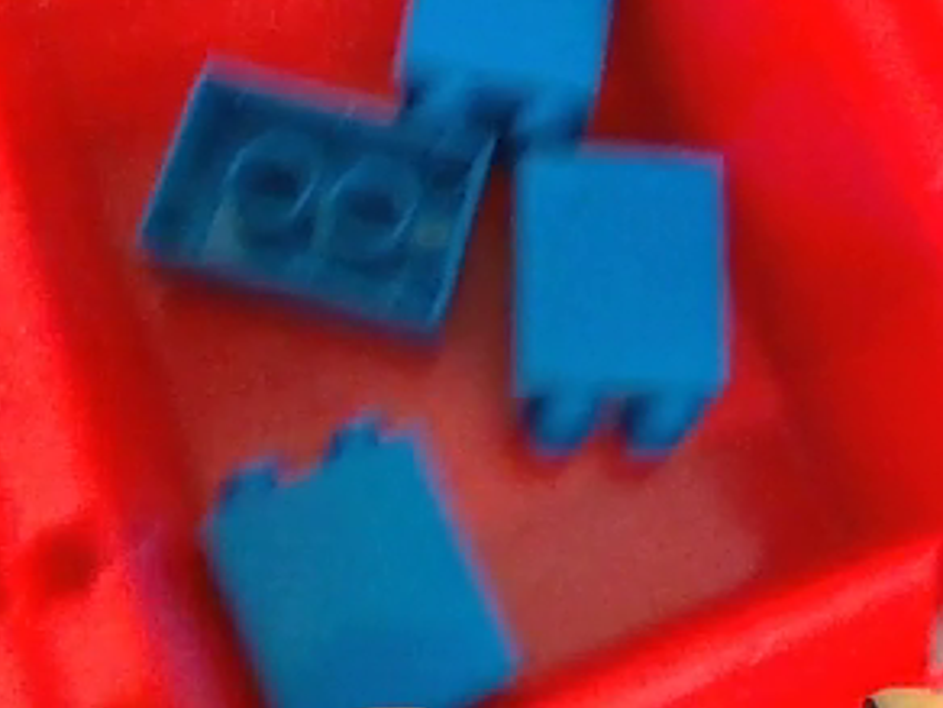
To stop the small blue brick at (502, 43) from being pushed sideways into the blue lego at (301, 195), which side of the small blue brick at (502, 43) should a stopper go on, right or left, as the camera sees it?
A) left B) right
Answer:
A)
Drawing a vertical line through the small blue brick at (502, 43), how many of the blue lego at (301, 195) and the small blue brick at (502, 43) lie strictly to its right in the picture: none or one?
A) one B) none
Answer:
B)
